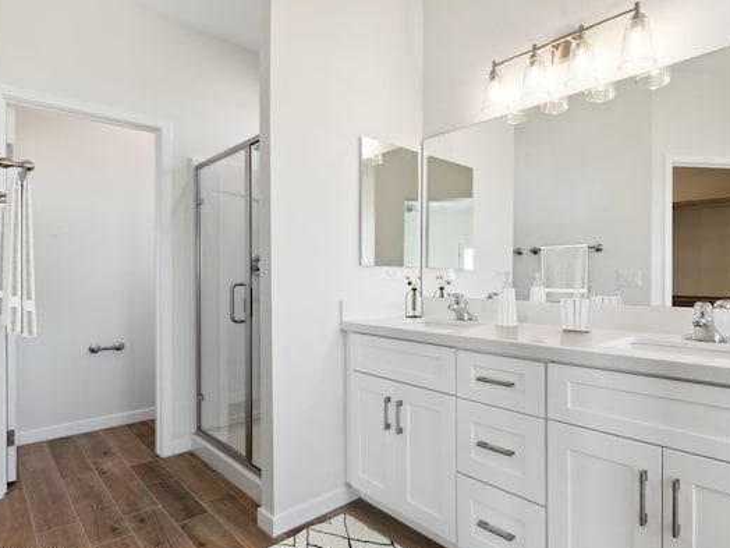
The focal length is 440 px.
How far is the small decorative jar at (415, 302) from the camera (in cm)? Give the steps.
Endpoints: (413, 285), (413, 318)
Actual span: about 18.4 cm
Span in pixels = 318 - 285 = 33 px
Depth = focal length * actual span / span in pixels = 440 * 18.4 / 33 = 245.3 cm
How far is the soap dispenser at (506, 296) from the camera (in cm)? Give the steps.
Endpoints: (506, 271), (508, 327)
Actual span: about 25.6 cm
Span in pixels = sqrt((508 - 506)^2 + (327 - 271)^2) = 56 px
Depth = focal length * actual span / span in pixels = 440 * 25.6 / 56 = 201.1 cm
